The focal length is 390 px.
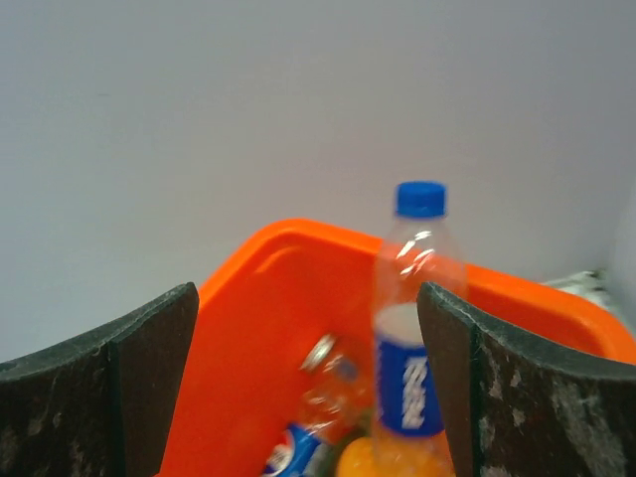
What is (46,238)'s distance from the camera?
56.7 cm

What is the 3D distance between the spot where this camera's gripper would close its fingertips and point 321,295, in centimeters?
25.3

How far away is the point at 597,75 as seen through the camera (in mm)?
438

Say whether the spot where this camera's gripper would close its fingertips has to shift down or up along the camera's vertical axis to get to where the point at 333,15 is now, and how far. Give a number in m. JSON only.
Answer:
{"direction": "up", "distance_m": 0.245}

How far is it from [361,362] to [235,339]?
0.514ft

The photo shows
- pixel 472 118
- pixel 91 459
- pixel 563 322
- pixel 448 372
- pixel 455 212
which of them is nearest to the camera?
pixel 91 459

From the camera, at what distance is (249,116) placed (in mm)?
455

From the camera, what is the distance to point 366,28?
39.5 centimetres

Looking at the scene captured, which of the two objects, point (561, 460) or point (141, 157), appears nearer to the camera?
point (561, 460)

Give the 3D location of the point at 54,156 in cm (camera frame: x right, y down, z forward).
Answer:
(-33.3, -10.6, 47.9)

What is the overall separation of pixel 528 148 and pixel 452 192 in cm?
10.8

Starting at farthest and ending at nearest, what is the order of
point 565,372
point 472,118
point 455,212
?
1. point 455,212
2. point 472,118
3. point 565,372

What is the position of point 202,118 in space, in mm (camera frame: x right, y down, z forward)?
(-139, -143, 453)

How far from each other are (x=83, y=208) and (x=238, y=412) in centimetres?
36.2

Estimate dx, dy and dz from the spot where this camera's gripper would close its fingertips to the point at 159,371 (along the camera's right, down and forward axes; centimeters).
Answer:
(-4.2, 1.9, -3.4)

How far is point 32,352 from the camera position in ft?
2.495

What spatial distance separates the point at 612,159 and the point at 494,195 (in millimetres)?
156

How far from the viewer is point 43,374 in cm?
7.0

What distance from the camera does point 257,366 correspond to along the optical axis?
0.383m

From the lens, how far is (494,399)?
84 millimetres

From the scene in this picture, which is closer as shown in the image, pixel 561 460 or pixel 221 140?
pixel 561 460

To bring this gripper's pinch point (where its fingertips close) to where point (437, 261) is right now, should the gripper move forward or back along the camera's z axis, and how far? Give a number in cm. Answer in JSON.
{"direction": "forward", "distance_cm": 9.7}

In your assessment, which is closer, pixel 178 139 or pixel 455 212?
pixel 178 139

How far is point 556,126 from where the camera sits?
1.578 feet

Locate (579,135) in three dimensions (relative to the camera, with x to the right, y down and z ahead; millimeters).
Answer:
(330, -135, 490)

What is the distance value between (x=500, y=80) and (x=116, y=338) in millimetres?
475
